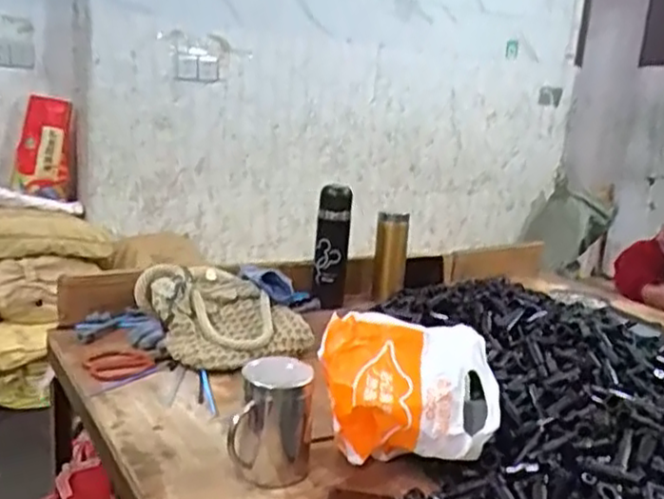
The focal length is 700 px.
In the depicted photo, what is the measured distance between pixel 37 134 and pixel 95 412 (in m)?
1.71

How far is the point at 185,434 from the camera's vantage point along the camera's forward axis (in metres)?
0.83

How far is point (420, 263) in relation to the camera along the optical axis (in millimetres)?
1414

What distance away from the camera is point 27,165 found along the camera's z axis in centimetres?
249.4

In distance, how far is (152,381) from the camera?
0.96 m

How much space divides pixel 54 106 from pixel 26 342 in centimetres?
78.0

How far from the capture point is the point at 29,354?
6.918 ft

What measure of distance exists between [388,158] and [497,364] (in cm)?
201.4

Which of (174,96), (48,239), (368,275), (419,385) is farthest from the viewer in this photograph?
(174,96)

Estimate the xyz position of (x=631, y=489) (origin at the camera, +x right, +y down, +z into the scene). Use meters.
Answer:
(0.289, 0.231, 0.670)

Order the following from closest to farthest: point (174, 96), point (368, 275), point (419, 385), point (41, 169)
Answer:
point (419, 385) → point (368, 275) → point (41, 169) → point (174, 96)

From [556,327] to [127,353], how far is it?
2.144ft

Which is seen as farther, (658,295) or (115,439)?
(658,295)

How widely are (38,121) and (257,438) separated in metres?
1.75

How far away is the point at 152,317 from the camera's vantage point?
110.3 cm

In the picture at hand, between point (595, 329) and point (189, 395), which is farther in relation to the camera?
point (595, 329)

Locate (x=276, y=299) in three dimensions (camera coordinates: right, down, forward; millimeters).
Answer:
(-89, 80, 1114)

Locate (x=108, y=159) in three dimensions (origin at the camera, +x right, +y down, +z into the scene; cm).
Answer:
(-78.7, -31.7, 245.3)

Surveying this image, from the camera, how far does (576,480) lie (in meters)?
0.69

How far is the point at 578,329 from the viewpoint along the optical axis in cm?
105.8

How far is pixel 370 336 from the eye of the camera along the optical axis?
0.79m

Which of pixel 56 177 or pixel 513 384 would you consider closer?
pixel 513 384

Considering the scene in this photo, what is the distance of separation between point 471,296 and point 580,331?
0.721 feet
